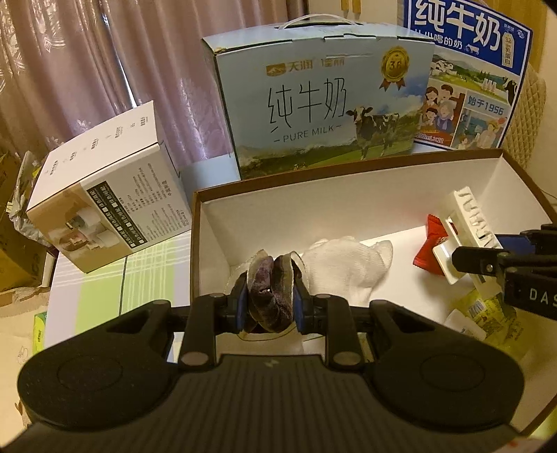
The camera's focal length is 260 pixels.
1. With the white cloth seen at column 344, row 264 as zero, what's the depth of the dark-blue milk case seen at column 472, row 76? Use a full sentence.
The depth of the dark-blue milk case seen at column 472, row 76 exceeds that of the white cloth seen at column 344, row 264 by 1.9 inches.
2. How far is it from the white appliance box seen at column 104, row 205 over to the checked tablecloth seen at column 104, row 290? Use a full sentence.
The actual distance between the white appliance box seen at column 104, row 205 and the checked tablecloth seen at column 104, row 290 is close to 4.6 inches.
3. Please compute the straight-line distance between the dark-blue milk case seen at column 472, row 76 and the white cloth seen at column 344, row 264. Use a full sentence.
Measured point to point, the dark-blue milk case seen at column 472, row 76 and the white cloth seen at column 344, row 264 are 14.4 inches apart.
